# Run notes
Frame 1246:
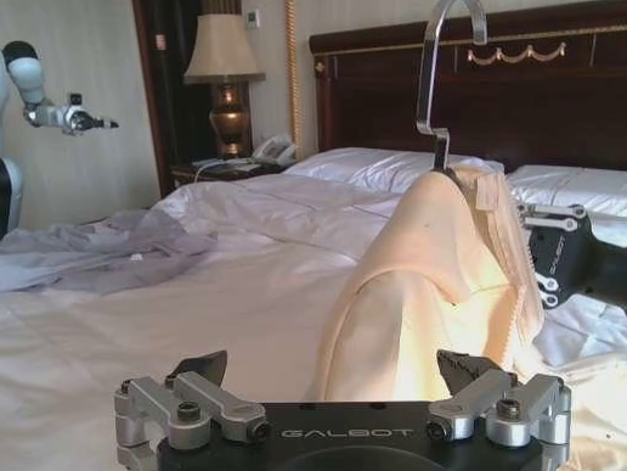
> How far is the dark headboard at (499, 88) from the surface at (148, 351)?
5.3 feet.
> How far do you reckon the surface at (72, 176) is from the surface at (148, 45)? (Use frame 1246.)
3.5 feet.
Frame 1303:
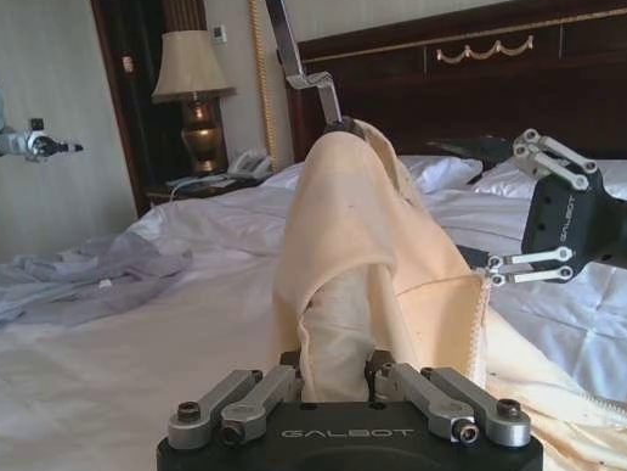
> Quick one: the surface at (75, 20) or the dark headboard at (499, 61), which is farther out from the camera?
The surface at (75, 20).
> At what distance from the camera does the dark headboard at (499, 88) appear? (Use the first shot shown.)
5.9 feet.
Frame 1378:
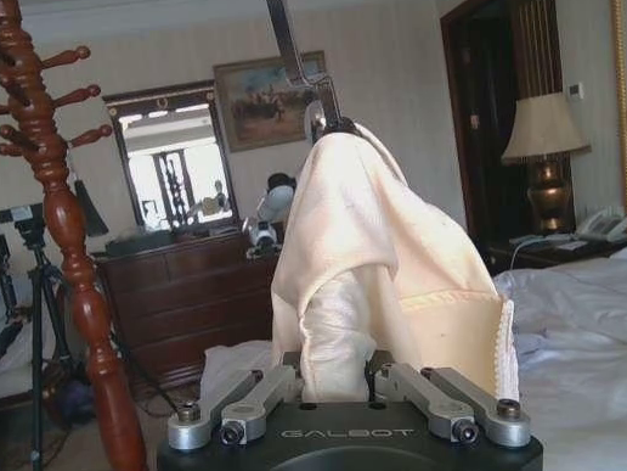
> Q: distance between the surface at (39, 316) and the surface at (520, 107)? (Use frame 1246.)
5.5 feet.
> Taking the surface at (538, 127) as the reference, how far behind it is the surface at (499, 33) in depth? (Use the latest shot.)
3.6 feet.
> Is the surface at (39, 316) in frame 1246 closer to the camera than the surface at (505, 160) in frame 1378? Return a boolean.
True
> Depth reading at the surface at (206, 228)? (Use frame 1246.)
4.7 feet.
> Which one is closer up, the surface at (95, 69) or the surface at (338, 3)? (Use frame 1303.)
The surface at (338, 3).
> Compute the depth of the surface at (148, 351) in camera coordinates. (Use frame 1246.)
2.5 feet.
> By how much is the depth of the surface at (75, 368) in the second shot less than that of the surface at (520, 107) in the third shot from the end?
3.4 feet.
